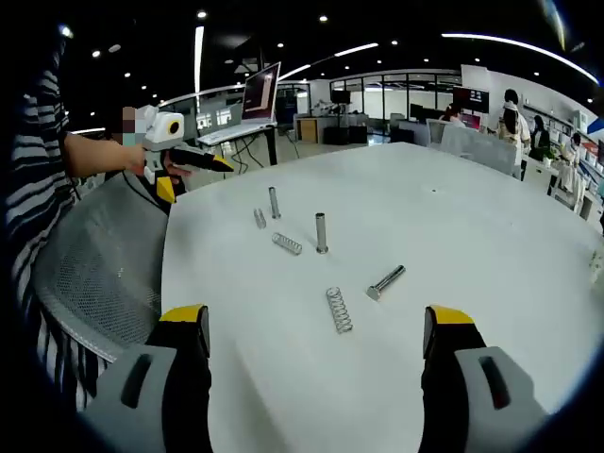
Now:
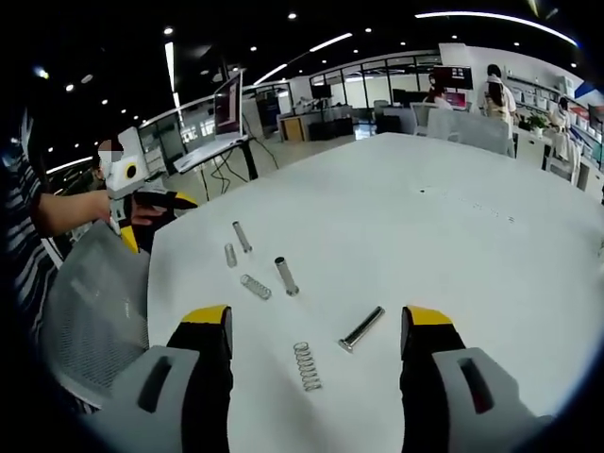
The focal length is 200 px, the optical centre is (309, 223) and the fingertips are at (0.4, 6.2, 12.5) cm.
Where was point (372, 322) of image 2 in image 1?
[396, 276]
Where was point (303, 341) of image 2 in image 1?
[335, 286]
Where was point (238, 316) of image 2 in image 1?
[269, 267]
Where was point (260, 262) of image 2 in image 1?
[290, 226]
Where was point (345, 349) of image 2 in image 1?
[373, 297]
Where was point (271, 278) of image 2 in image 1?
[301, 238]
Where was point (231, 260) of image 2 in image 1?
[261, 222]
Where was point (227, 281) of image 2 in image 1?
[258, 239]
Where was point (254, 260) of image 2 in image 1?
[283, 224]
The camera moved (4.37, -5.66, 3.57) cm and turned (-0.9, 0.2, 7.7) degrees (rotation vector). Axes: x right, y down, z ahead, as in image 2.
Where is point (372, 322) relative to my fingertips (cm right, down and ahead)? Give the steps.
Same point in image 1: (396, 276)
Lens distortion: too large to triangulate
Estimated depth ≈ 18.2 cm
Right of the camera ≈ 6.6 cm
Down from the camera ≈ 10.2 cm
From the fingertips = (right, down, depth) − fingertips = (6.6, 10.2, 18.2) − (0.4, 6.2, 12.5) = (6.2, 4.0, 5.7) cm
Would closing now pinch that exact spot? no
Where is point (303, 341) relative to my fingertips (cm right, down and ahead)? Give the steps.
Same point in image 1: (335, 286)
Lens distortion: too large to triangulate
Estimated depth ≈ 18.4 cm
Right of the camera ≈ -0.6 cm
Down from the camera ≈ 12.3 cm
From the fingertips = (right, down, depth) − fingertips = (-0.6, 12.3, 18.4) − (0.4, 6.2, 12.5) = (-1.0, 6.1, 5.9) cm
Would closing now pinch that exact spot? no
